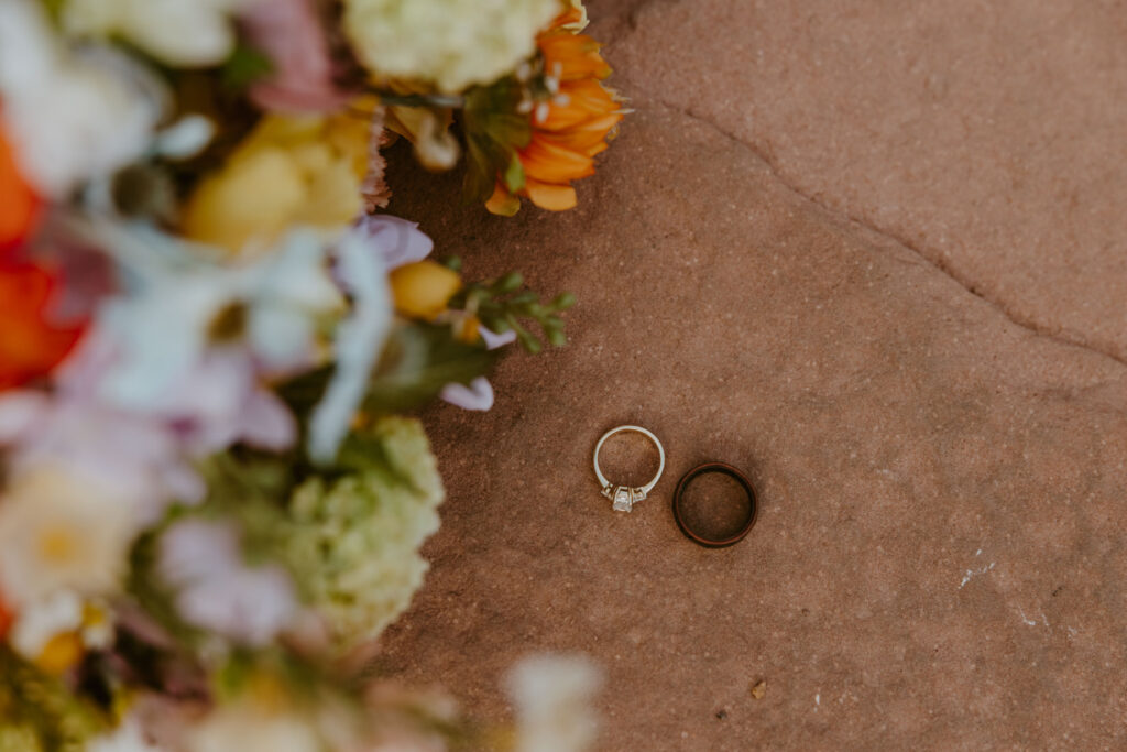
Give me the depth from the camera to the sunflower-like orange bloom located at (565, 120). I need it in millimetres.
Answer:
About 284 millimetres from the camera.
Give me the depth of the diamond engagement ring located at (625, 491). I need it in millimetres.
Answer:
About 359 millimetres from the camera.
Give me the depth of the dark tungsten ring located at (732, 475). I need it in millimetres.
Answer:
About 367 millimetres from the camera.
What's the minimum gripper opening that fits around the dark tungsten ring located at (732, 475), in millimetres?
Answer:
I'd estimate 25 millimetres.
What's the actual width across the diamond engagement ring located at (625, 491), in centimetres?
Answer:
Something like 1.9 centimetres.
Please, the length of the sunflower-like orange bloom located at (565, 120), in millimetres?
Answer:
Roughly 48 millimetres at its longest.
